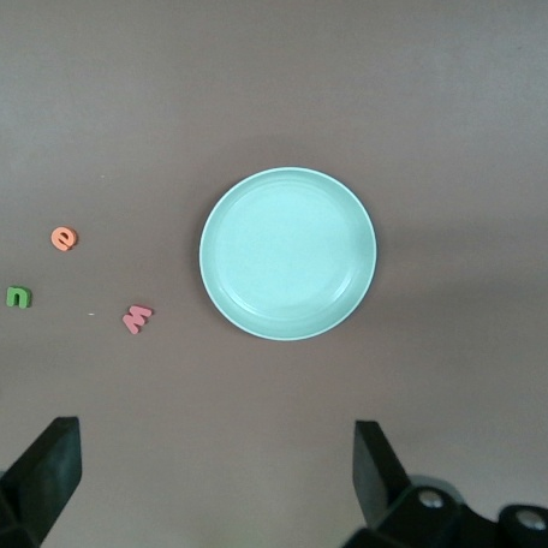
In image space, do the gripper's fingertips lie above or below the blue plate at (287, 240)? below
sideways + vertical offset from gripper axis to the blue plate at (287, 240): right 2.2 in, up 1.6 in
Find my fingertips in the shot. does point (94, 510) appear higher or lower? lower
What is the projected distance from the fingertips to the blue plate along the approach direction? 15.0 in
